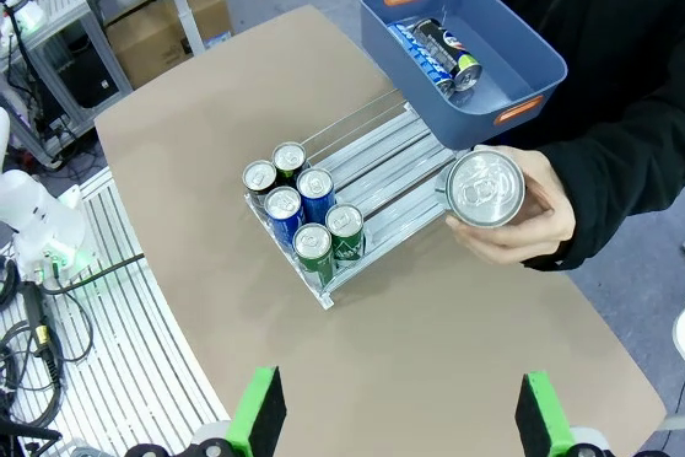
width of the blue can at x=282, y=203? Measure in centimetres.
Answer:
4.5
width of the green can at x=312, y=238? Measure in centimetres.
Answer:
4.6
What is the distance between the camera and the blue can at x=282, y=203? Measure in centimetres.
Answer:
59.9
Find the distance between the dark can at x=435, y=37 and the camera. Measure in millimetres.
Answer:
610
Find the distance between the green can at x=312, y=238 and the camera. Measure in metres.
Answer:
0.583
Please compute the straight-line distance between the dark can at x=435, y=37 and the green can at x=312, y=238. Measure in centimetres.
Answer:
35.4
